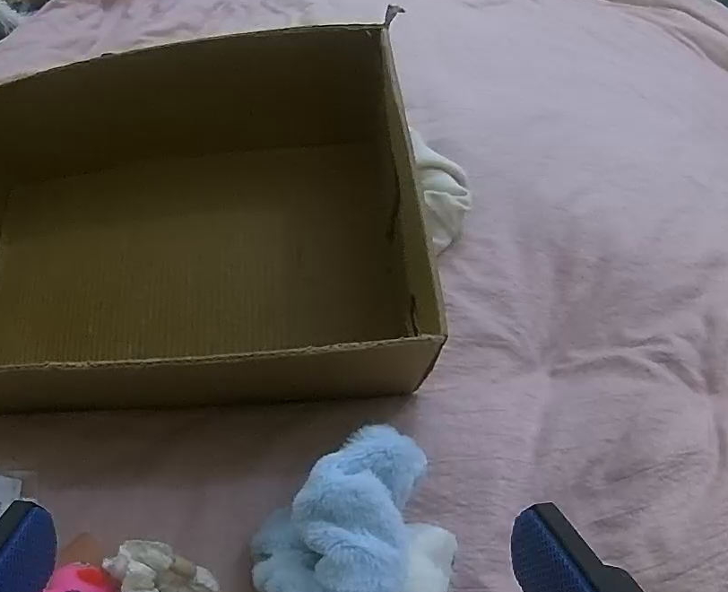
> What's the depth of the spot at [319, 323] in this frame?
31.4 cm or so.
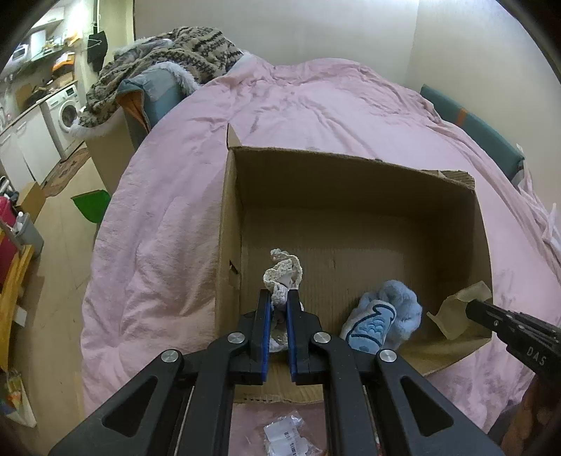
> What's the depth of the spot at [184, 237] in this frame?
27.5 cm or so.
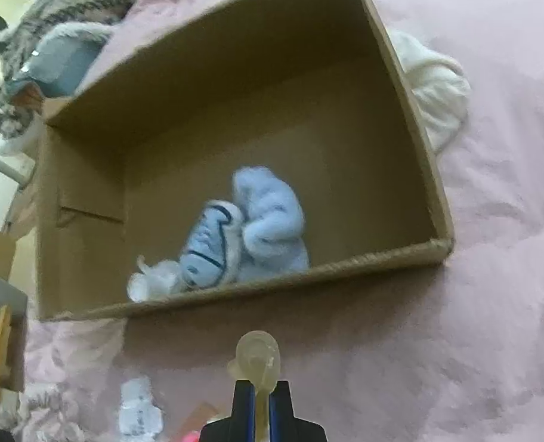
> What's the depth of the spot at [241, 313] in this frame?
25.8 cm or so.
